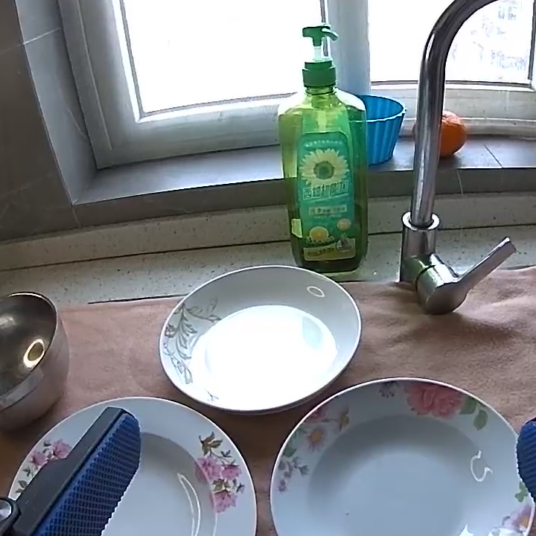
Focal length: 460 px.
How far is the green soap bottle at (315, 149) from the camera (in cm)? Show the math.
Physical size ≈ 8.8 cm
Endpoints: (281, 151), (366, 148)
Apparent size = √((366 − 281)² + (151 − 148)²) = 85 px
Distance = focal length × physical size ÷ apparent size = 460 × 8.8 ÷ 85 = 47.6 cm
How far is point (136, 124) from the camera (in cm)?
61.9
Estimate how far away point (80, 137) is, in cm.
58.7
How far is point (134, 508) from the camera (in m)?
0.29
